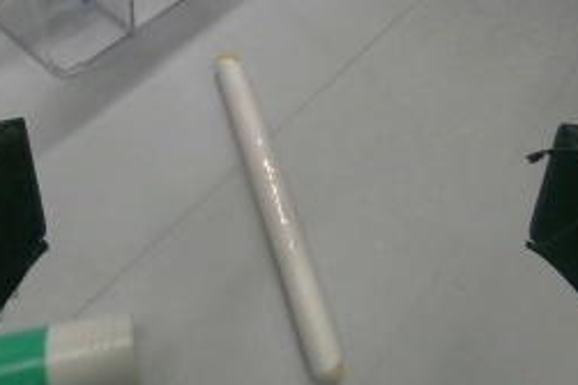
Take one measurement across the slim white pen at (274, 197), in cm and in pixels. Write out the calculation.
Real size ≈ 14.6 cm
Opposite edges: (229, 55), (333, 384)
Apparent size = √((333 - 229)² + (384 - 55)²) = 345 px
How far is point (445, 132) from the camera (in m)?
0.237
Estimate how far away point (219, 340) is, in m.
0.175
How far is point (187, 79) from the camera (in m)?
0.231
